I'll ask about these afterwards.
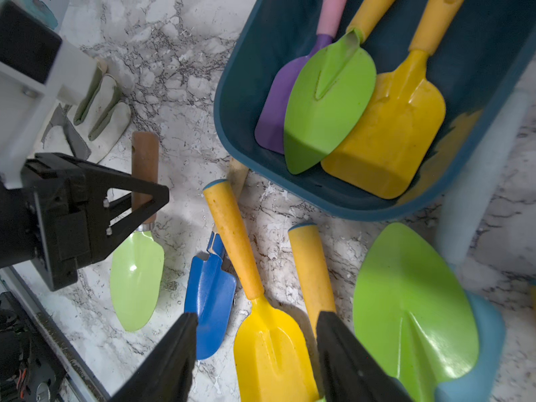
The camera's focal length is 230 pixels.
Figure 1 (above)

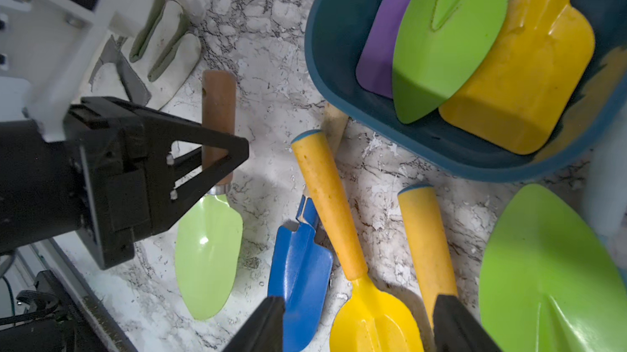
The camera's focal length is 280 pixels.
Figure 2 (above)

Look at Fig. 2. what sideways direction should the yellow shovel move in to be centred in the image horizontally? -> Left
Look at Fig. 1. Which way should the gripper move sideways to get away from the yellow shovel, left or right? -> Left
